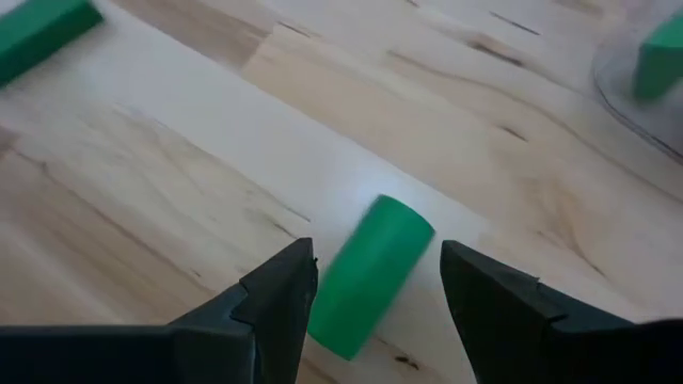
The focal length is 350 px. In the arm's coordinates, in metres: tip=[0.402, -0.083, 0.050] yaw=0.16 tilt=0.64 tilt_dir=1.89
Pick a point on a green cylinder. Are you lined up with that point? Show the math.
Green cylinder: at (367, 274)
Where the gripper would land, going straight down: (382, 258)
Error right in the picture: about -0.005 m
Error up in the picture: about -0.005 m
Picture right, in the arm's axes = (cos(yaw), sin(yaw)) = (cos(0.16), sin(0.16)) = (0.987, 0.159)
Picture up, in the arm's axes = (-sin(yaw), cos(yaw)) = (-0.159, 0.987)
Move = error right * picture right + error up * picture up = -0.005 * (0.987, 0.159) + (-0.005) * (-0.159, 0.987) = (-0.004, -0.006) m
Target = tip + move = (0.402, -0.083) + (-0.004, -0.006) = (0.398, -0.089) m
Length of the move = sqrt((-0.004)^2 + (-0.006)^2) = 0.007 m
Lined up (within 0.02 m)? 0.007 < 0.02, so yes
